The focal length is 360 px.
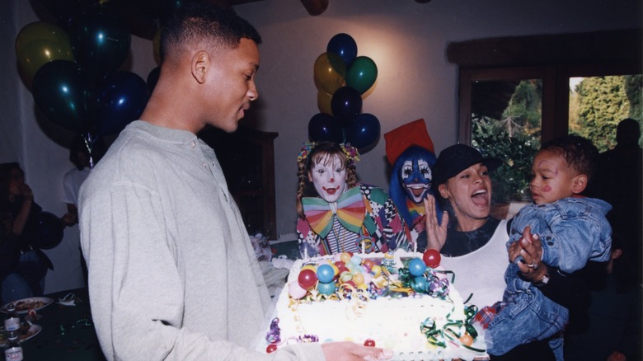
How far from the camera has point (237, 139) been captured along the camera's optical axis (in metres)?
4.59

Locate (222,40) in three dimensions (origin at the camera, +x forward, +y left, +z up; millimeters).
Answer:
(1203, 332, 467)

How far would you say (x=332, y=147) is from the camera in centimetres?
306

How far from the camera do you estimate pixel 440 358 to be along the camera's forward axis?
1.27 metres

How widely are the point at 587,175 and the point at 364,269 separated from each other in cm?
125

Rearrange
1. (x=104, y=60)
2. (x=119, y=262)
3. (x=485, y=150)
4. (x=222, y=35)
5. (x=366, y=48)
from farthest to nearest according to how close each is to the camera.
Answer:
(x=366, y=48) → (x=485, y=150) → (x=104, y=60) → (x=222, y=35) → (x=119, y=262)

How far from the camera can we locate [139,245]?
900 millimetres

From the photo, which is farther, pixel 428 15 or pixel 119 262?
pixel 428 15

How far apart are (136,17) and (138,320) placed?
209 inches

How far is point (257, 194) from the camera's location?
5137 mm

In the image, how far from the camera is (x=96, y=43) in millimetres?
2842

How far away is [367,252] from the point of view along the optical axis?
111 inches

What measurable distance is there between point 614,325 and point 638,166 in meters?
1.42

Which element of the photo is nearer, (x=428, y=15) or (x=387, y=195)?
(x=387, y=195)

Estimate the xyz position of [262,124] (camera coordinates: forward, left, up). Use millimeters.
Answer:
(5645, 924, 873)

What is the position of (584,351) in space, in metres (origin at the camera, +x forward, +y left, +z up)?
(3.10, -2.26, -1.47)

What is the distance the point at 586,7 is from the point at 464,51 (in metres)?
1.40

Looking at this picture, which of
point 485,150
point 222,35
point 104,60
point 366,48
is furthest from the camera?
point 366,48

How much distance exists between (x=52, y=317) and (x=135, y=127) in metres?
2.05

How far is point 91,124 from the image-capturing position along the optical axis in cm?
302

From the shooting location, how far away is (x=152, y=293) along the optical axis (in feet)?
2.93

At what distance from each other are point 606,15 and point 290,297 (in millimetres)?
4974

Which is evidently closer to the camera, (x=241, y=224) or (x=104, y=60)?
(x=241, y=224)
